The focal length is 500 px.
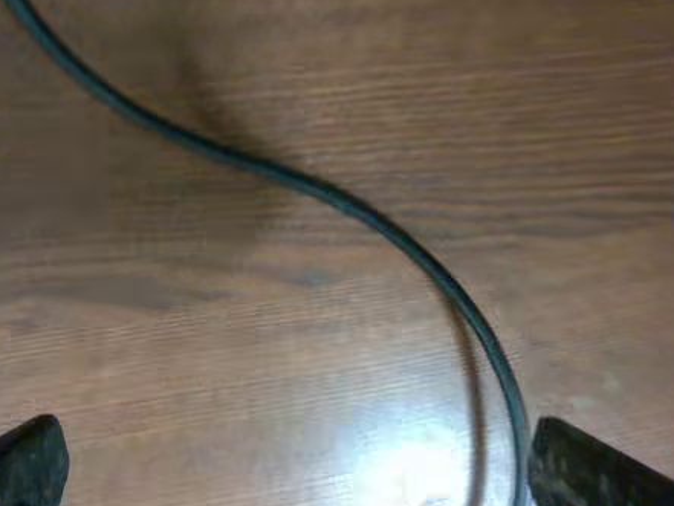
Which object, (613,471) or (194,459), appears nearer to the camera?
(613,471)

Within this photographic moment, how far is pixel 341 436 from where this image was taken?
179 millimetres

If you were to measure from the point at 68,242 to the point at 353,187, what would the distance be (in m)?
0.100

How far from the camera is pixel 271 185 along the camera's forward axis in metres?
0.173

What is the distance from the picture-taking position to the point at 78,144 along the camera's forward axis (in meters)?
0.159

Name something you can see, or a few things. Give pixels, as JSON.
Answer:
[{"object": "cable", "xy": [320, 196]}]

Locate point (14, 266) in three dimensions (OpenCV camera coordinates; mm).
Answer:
(-106, 4, 155)

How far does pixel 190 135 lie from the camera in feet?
0.547

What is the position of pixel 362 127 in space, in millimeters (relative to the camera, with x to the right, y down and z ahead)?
(9, -45, 180)

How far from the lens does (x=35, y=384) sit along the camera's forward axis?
0.514 feet

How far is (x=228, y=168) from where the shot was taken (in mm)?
170

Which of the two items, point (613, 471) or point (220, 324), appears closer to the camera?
point (613, 471)

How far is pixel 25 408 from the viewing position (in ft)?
0.511

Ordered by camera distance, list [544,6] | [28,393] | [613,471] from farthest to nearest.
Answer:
[544,6] → [28,393] → [613,471]

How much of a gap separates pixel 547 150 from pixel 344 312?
100mm

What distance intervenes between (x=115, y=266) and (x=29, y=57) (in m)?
0.074

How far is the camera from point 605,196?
0.202m

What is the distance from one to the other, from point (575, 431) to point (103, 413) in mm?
143
